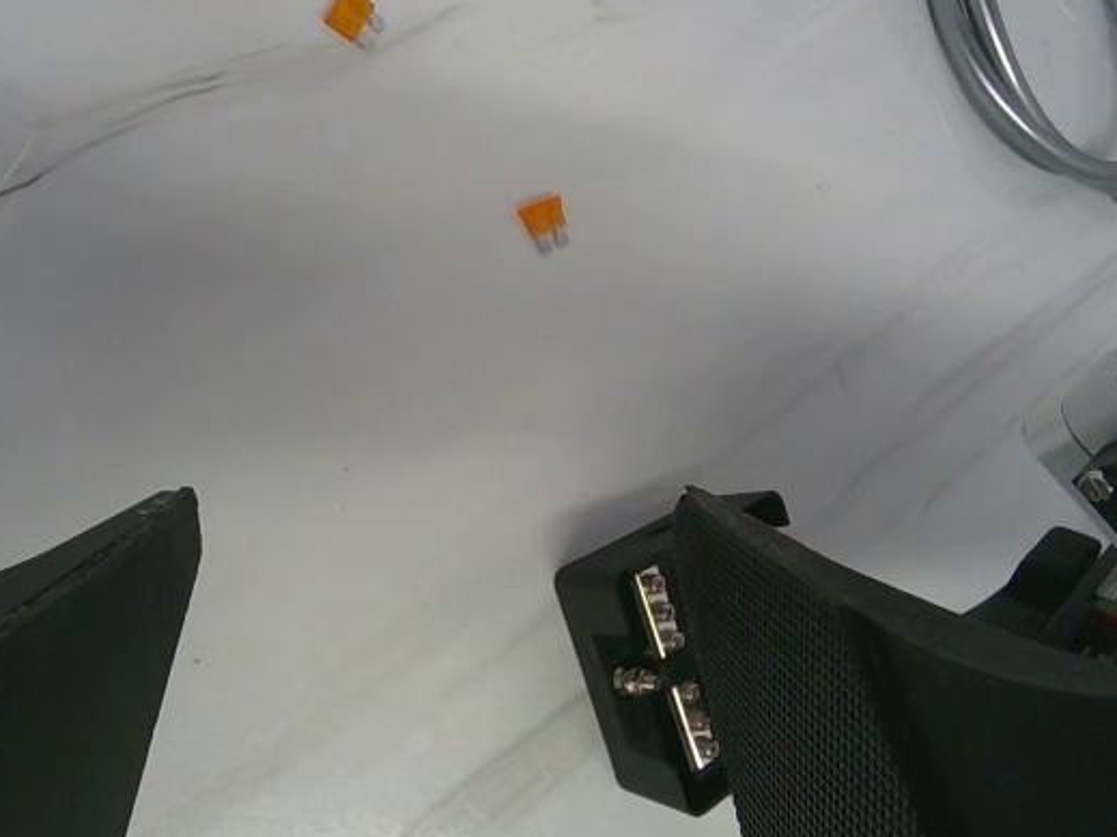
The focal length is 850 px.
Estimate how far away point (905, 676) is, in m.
0.076
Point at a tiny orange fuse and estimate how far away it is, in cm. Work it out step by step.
Location: (351, 18)
Edges: (335, 0), (378, 33)
Span in pixels = √((378 - 335)² + (33 - 0)²) = 54 px
Actual span ≈ 1.8 cm
Depth = focal length · actual span / span in pixels = 850 · 1.8 / 54 = 28.3 cm
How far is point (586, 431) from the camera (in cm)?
31.3
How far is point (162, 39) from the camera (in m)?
0.258
